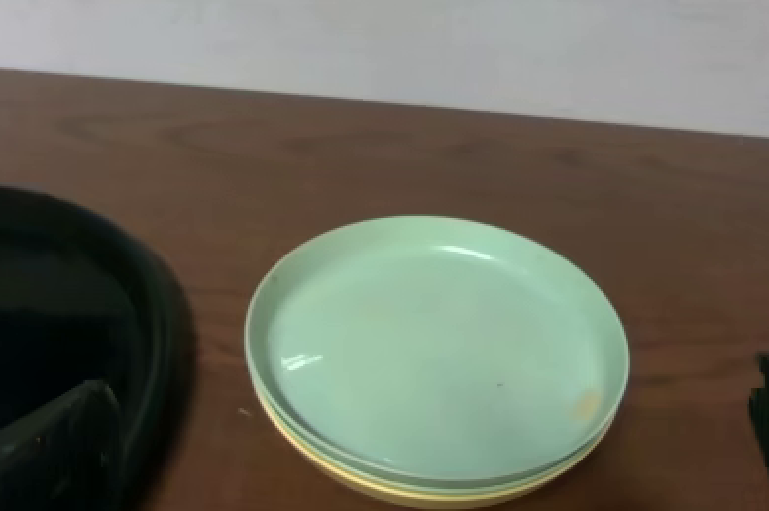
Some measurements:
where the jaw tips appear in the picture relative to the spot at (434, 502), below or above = above
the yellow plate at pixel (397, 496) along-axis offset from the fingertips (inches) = 4.2
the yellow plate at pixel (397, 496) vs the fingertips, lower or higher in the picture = lower
